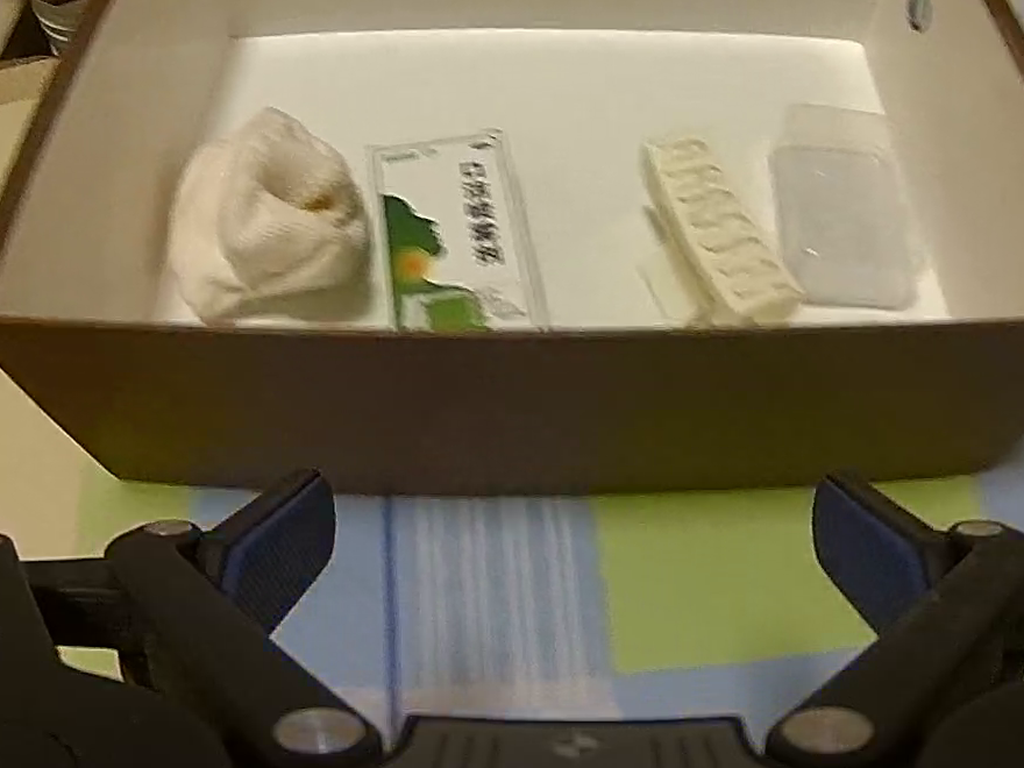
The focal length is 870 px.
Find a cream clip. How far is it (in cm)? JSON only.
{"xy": [720, 229], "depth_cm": 31.2}
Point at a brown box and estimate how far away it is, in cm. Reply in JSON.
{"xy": [550, 403], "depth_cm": 22.9}
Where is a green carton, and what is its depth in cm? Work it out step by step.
Position in the image: (459, 248)
Opposite edges: (385, 247), (524, 227)
Size in pixels = sqrt((524 - 385)**2 + (247 - 227)**2) = 140 px
Actual size ~ 5.2 cm
Depth = focal length * actual size / size in pixels = 870 * 5.2 / 140 = 32.3 cm
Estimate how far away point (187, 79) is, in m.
0.359
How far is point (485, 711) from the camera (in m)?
0.251
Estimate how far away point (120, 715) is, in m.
0.056
